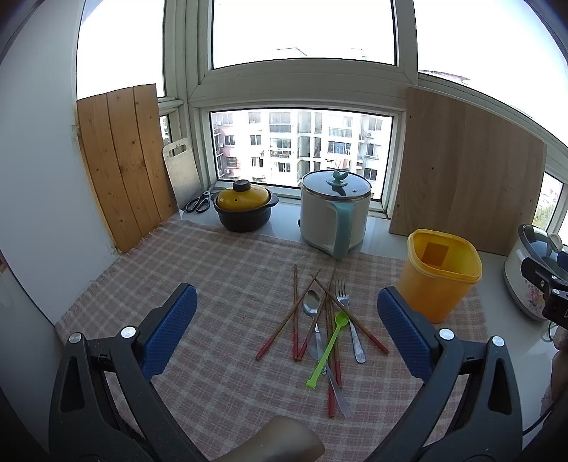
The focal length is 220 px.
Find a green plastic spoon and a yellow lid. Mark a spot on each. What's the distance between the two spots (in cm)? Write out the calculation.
Green plastic spoon: at (342, 320), depth ≈ 35.5 cm
Yellow lid: at (245, 196), depth ≈ 56.9 cm
Difference in the image plane ≈ 31.9 cm
Depth difference = 56.9 − 35.5 = 21.4 cm
Straight-line distance = √(difference in the image plane² + depth difference²) = √(31.9² + 21.4²) = 38.4 cm
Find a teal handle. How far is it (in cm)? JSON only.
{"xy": [344, 209], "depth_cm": 42.1}
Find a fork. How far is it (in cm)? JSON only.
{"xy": [340, 284], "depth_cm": 43.2}
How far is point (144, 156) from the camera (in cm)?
52.7
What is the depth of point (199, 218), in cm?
66.8
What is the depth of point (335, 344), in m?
0.315
